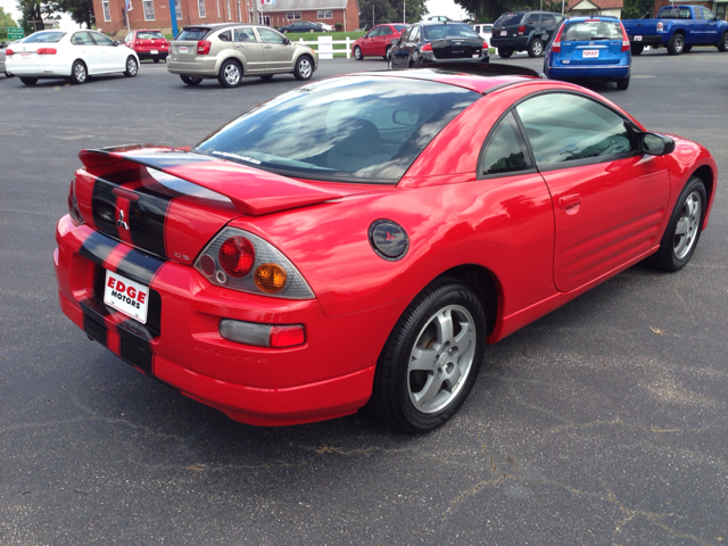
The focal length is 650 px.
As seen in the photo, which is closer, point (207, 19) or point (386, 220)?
point (386, 220)

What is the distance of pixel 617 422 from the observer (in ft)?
9.59

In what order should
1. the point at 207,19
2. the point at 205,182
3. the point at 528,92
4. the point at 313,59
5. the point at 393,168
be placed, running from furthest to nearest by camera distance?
the point at 207,19 > the point at 313,59 > the point at 528,92 > the point at 393,168 > the point at 205,182

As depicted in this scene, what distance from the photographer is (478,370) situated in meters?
3.02

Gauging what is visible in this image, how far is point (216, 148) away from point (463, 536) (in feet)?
6.98

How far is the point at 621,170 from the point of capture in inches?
144

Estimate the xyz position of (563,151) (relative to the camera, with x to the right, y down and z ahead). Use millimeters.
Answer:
(1041, -632, 3400)

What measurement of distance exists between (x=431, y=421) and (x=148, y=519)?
1191 mm

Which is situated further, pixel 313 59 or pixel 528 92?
pixel 313 59

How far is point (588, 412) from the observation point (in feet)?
9.86

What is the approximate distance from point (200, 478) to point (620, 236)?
8.68ft

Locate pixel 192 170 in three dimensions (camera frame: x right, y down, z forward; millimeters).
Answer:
(-650, -391, 2477)

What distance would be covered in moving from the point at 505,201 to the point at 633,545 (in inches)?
57.2

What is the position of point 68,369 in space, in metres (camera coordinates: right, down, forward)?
(-1.52, 0.49, 3.35)

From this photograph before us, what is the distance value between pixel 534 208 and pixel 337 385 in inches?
51.8

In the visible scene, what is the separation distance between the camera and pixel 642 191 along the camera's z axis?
3.87m

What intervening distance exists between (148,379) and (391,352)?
1417 mm

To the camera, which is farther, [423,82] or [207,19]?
[207,19]

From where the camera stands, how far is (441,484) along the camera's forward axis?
2520mm

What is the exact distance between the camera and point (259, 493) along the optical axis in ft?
8.08

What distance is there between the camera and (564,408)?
3033mm

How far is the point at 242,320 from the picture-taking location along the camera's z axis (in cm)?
220

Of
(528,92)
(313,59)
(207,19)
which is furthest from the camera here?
(207,19)
